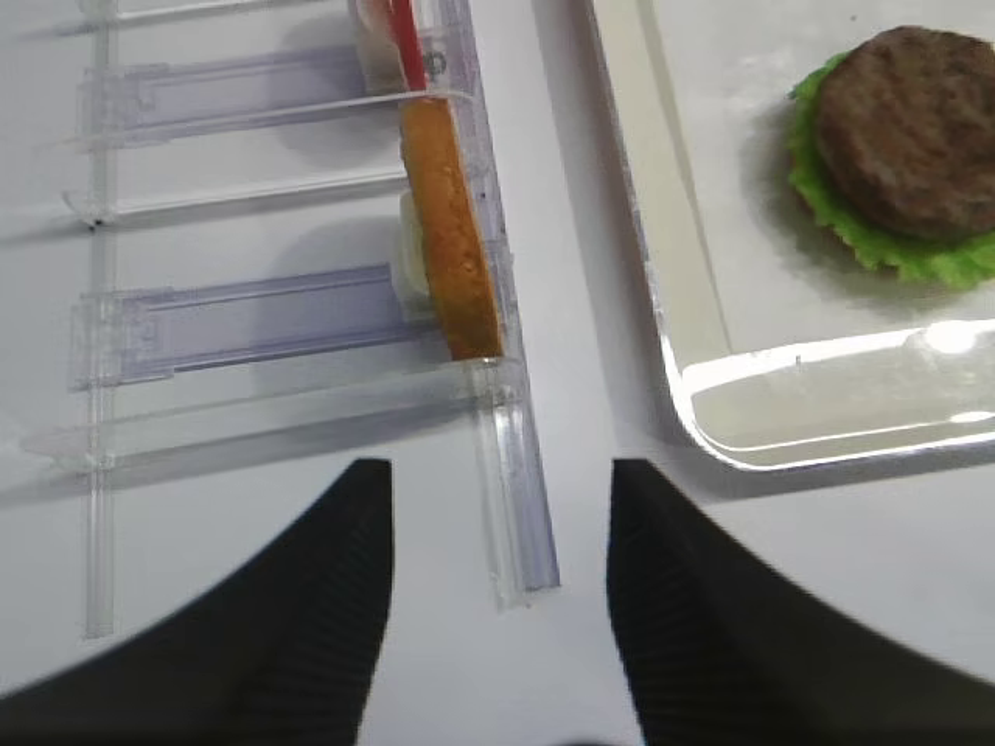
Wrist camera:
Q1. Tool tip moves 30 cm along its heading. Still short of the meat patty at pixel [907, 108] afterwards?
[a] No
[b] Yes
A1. [a] No

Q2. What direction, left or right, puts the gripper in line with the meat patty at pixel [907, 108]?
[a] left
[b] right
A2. [b] right

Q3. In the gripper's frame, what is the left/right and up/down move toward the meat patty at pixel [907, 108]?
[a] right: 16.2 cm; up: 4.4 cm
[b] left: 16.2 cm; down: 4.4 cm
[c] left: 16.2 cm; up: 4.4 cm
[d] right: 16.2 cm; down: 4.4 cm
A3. [a] right: 16.2 cm; up: 4.4 cm

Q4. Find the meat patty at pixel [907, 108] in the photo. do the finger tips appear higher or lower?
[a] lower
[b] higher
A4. [a] lower

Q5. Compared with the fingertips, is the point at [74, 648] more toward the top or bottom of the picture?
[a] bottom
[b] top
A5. [a] bottom

